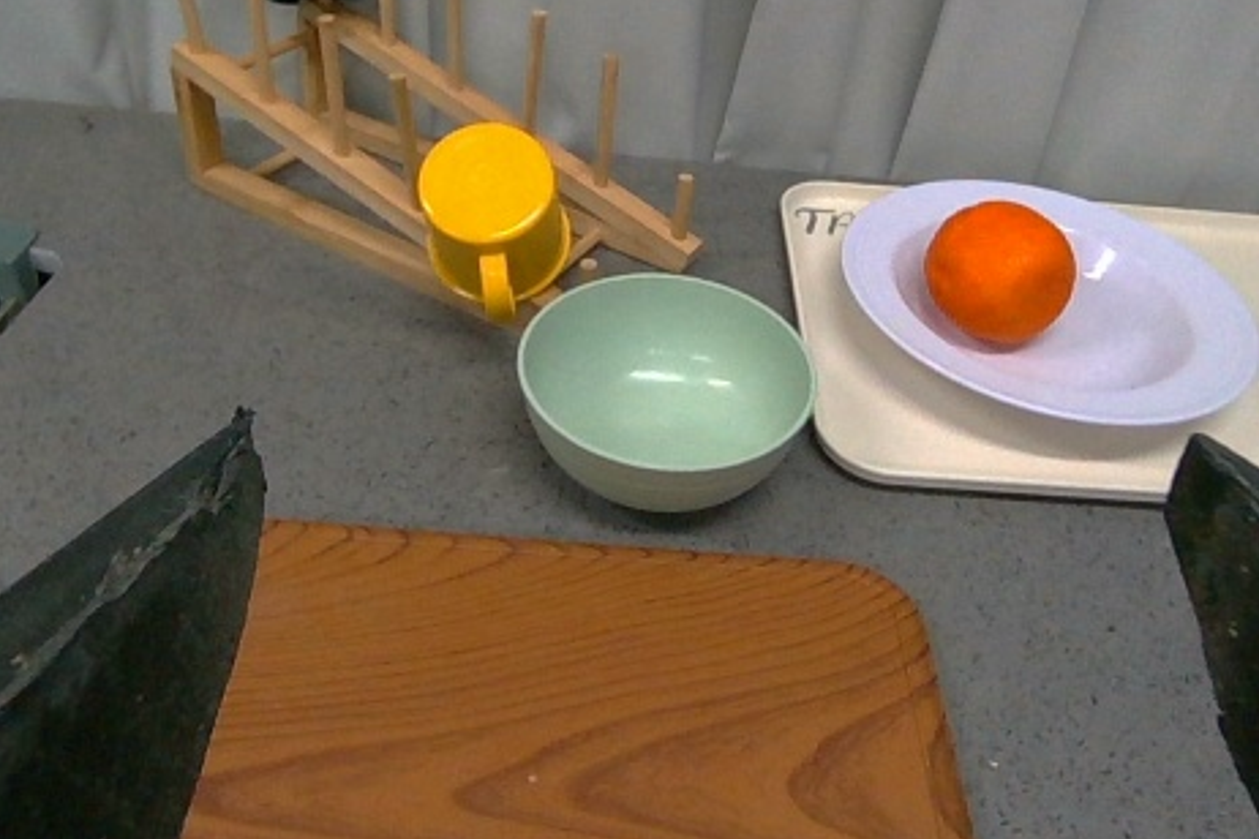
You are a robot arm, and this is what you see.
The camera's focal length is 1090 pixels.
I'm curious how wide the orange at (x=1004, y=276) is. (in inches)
3.1 in.

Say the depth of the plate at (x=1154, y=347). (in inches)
24.4 in.

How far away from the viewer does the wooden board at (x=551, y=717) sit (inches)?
15.5 in.

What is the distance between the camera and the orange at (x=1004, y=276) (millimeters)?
567 mm.

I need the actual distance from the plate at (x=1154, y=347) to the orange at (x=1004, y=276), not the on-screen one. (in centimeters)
12.5 cm.

